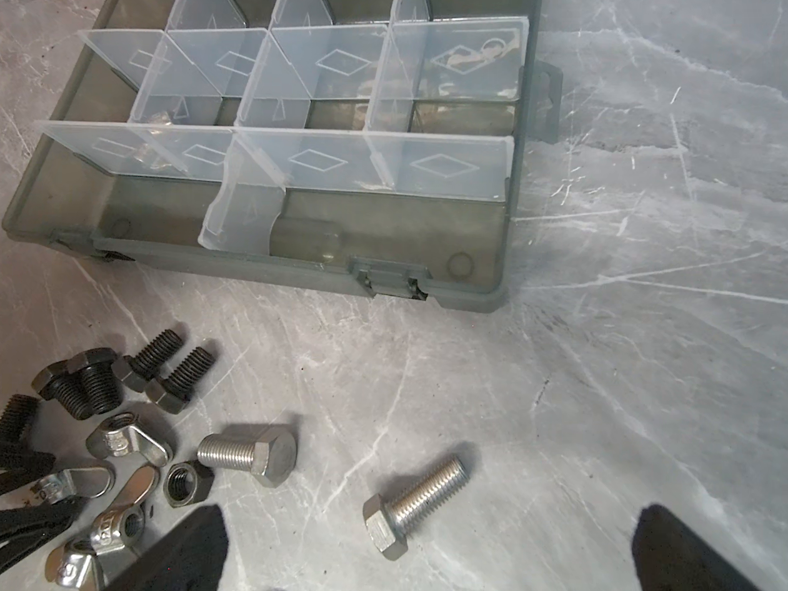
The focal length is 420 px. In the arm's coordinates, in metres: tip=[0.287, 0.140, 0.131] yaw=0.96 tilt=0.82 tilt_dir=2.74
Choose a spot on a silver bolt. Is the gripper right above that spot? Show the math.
Silver bolt: pixel (425, 488)
Spot straight below the gripper: (476, 479)
Offset right in the picture ≈ -0.023 m
Offset up in the picture ≈ -0.002 m
Picture right, in the arm's axes = (cos(yaw), sin(yaw)) = (cos(0.96), sin(0.96)) = (0.574, 0.819)
Picture up, in the arm's axes = (-sin(yaw), cos(yaw)) = (-0.819, 0.574)
Move = offset right × picture right + offset up × picture up = -0.023 × (0.574, 0.819) + (-0.002) × (-0.819, 0.574) = (-0.012, -0.020) m
Target = tip + move = (0.287, 0.140) + (-0.012, -0.020) = (0.275, 0.120) m
Length of the move = √((-0.012)² + (-0.020)²) = 0.023 m
Lined up (within 0.02 m)? 0.023 ≥ 0.02, so no
